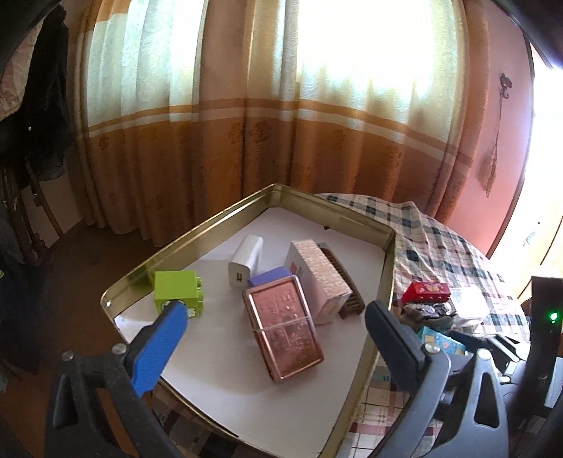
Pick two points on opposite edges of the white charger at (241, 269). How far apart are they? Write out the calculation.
Real size: about 5.7 cm
Edges: (236, 289), (252, 235)
Apparent size = sqrt((252 - 236)^2 + (289 - 235)^2) = 56 px
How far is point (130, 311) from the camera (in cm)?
15.5
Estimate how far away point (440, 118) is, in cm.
44.7
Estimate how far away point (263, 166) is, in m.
0.718
